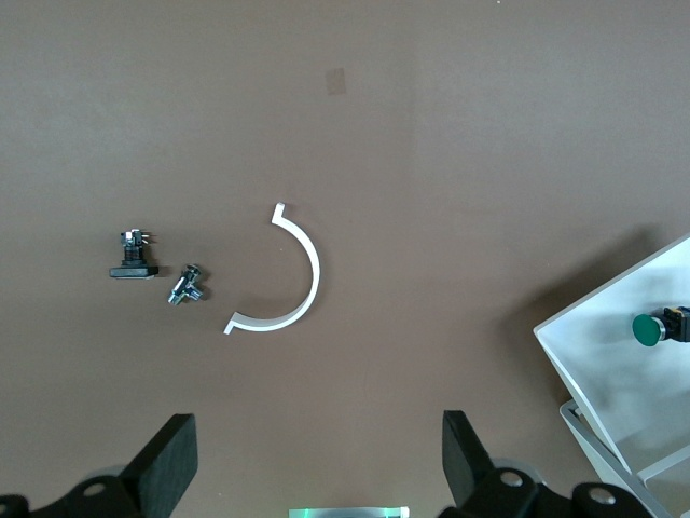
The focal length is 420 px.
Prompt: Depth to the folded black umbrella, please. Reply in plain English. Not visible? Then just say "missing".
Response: missing

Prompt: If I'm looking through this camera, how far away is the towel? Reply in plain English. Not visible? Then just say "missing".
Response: missing

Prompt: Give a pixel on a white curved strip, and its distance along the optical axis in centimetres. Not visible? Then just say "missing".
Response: (316, 270), 56.4 cm

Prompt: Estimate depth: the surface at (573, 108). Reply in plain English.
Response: The camera is separated from the surface at (573, 108) by 52.5 cm.

